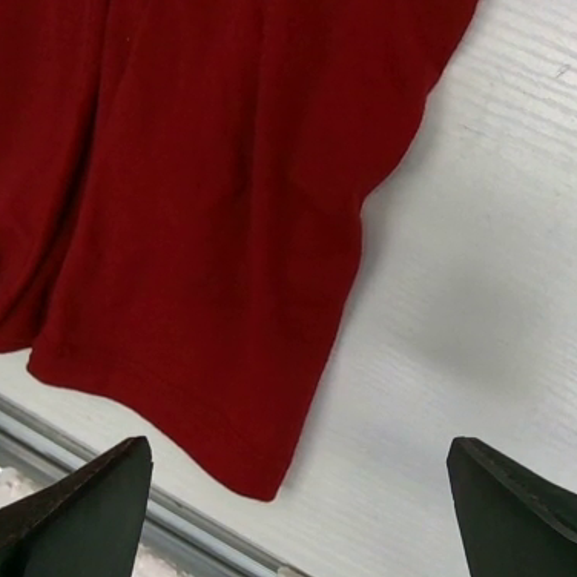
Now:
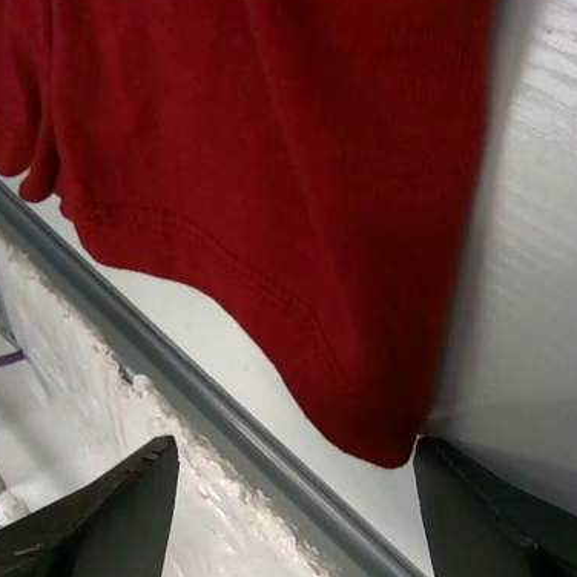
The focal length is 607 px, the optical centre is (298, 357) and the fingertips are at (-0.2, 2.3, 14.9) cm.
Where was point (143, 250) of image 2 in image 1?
[86, 376]
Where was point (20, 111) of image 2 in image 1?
out of view
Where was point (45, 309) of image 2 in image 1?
out of view
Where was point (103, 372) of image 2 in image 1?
out of view
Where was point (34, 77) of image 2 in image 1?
out of view
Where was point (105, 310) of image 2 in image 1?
out of view
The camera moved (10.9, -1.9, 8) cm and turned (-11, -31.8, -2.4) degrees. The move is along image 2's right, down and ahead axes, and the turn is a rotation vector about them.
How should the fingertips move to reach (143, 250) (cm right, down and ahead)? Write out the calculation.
In image 1: (86, 376)
Lens distortion: small
Without the rotation = (86, 376) rotated by (11, 31.8, 2.4) degrees = (436, 255)
Shift in x = 436 - 143 = 293 px
Pixels from centre = 436 - 298 = 138 px
Depth = (focal length * move right - pixels from centre * move ahead) / shift = (607 * 10.9 - 138 * 8) / 293 = (6616.3 - 1104) / 293 = 5512.3 / 293 = 18.8 cm
Right of the camera = (x - centre x) * depth / focal length = (143 - 298) * 18.8 / 607 = -4.8 cm
Down from the camera = (y - centre y) * depth / focal length = (250 - 357) * 18.8 / 607 = -3.3 cm
From the fingertips = (right, down, depth) - fingertips = (-4.8, -3.3, 18.8) - (-0.2, 2.3, 14.9) = (-4.6, -5.6, 3.9) cm
Would the fingertips close on that exact spot? no
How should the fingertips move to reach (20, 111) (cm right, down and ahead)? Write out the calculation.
In image 1: out of view, so can't triangulate
Depth by eye ≈ 19.9 cm
Right of the camera ≈ -9.2 cm
Down from the camera ≈ -8.2 cm
From the fingertips = (right, down, depth) - fingertips = (-9.2, -8.2, 19.9) - (-0.2, 2.3, 14.9) = (-9.0, -10.5, 5.0) cm
Would the fingertips close on that exact spot? no
